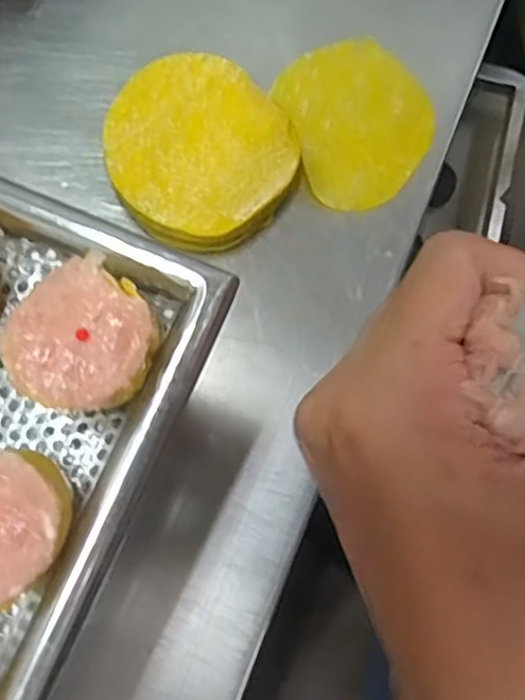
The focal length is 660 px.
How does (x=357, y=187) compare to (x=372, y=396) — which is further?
(x=357, y=187)

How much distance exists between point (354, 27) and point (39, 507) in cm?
69.0

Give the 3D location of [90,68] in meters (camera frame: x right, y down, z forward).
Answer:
(-0.076, -0.123, 0.298)

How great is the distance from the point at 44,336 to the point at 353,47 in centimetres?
22.2

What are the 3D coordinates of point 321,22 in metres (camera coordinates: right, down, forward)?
(0.058, -0.328, 0.704)

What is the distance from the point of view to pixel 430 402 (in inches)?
5.81

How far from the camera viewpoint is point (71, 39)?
0.300 meters

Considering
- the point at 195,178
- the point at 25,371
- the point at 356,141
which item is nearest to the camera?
the point at 25,371

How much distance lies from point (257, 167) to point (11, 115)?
0.112m

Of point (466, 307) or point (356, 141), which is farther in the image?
point (356, 141)

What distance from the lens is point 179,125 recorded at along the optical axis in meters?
0.276

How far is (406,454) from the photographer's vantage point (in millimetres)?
147

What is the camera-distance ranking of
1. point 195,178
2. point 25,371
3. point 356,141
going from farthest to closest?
1. point 356,141
2. point 195,178
3. point 25,371

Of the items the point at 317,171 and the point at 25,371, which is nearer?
the point at 25,371

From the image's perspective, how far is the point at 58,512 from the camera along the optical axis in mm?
145

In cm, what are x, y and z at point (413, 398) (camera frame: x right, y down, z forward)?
(3.3, 1.1, 14.8)

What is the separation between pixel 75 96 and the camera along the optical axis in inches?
11.64

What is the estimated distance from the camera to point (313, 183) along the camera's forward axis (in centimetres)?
28.5

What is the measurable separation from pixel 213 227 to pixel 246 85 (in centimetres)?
6.3

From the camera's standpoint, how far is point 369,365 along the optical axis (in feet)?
0.512

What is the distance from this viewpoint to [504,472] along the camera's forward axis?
0.149 meters

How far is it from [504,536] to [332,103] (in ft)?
0.708

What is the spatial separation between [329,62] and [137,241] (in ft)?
0.573
